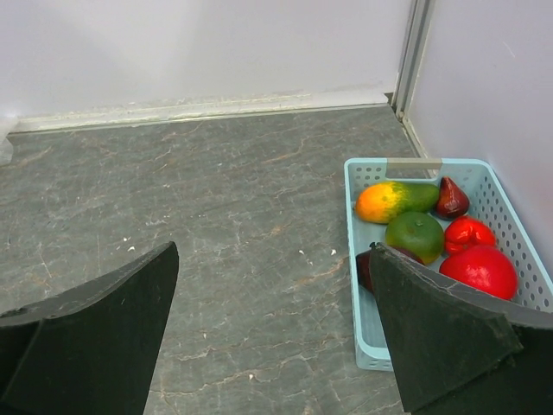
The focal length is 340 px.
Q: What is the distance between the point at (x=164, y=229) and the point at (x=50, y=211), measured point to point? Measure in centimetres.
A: 22.9
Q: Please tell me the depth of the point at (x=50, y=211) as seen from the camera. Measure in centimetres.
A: 60.1
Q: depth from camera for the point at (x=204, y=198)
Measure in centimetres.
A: 59.5
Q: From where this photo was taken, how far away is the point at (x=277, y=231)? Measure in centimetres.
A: 53.4
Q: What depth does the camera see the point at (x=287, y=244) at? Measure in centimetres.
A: 51.6
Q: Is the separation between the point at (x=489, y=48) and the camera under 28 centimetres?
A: no
